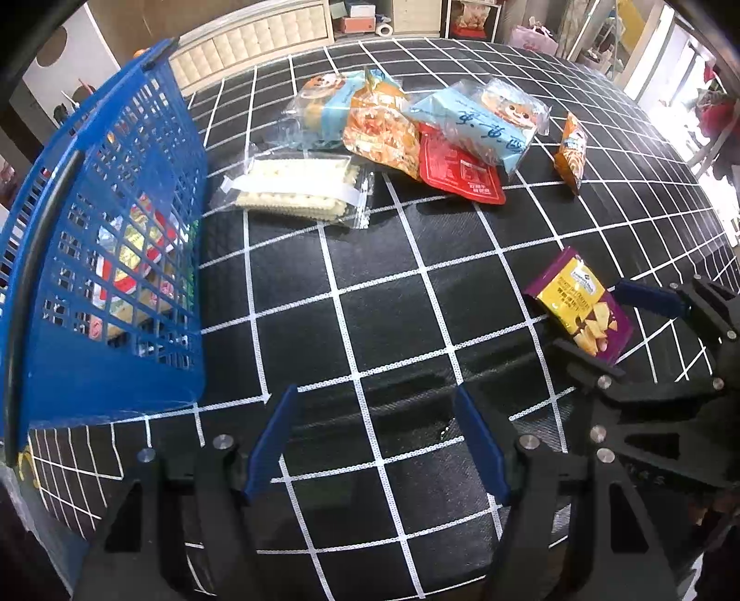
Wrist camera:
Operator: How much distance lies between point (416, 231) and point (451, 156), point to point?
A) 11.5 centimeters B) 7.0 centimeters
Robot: B) 7.0 centimeters
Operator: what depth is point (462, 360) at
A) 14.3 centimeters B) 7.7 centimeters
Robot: A) 14.3 centimeters
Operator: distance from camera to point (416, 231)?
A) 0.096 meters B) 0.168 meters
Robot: B) 0.168 meters
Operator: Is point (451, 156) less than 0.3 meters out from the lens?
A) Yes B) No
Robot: A) Yes
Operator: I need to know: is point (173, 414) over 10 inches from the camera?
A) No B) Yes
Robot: A) No
